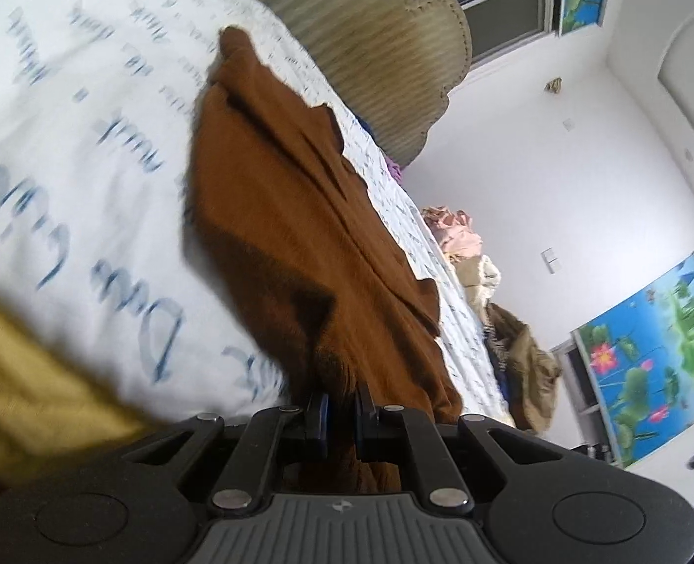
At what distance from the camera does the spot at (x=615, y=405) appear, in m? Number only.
2.06
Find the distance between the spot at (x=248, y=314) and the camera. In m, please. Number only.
0.15
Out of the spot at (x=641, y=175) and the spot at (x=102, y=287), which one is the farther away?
spot at (x=641, y=175)
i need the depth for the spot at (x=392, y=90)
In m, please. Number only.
1.78
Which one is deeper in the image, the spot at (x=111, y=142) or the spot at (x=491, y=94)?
spot at (x=491, y=94)
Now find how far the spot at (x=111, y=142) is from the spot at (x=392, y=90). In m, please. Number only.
1.95
